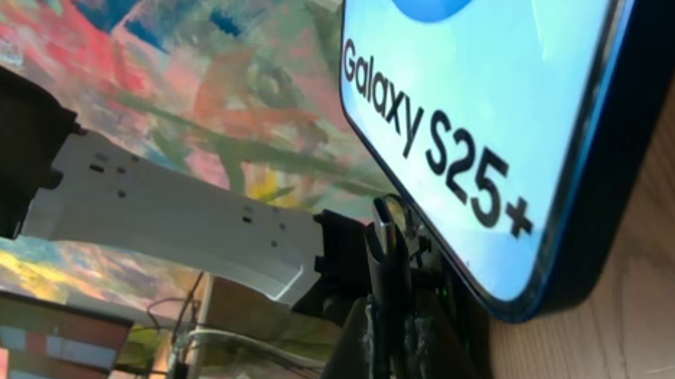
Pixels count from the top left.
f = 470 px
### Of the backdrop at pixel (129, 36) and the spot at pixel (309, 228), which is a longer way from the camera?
The backdrop at pixel (129, 36), by depth.

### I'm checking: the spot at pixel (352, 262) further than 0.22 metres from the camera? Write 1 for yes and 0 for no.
1

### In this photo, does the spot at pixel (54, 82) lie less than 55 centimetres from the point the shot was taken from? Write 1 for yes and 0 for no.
0

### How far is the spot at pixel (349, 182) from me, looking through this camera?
Depth: 122.3 centimetres.

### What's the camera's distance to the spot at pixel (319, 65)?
The spot at pixel (319, 65) sits about 94.2 centimetres away.

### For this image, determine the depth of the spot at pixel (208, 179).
Around 123.2 centimetres.

